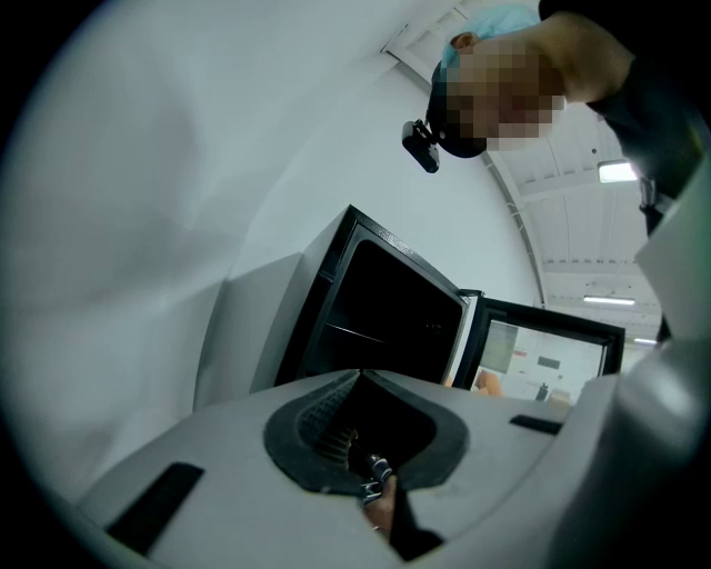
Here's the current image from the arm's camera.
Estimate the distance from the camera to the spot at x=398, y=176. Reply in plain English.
Depth: 68 cm.

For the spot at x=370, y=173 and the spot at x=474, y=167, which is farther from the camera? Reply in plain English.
Probably the spot at x=474, y=167.

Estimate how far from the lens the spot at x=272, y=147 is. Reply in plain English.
That's 40 cm.

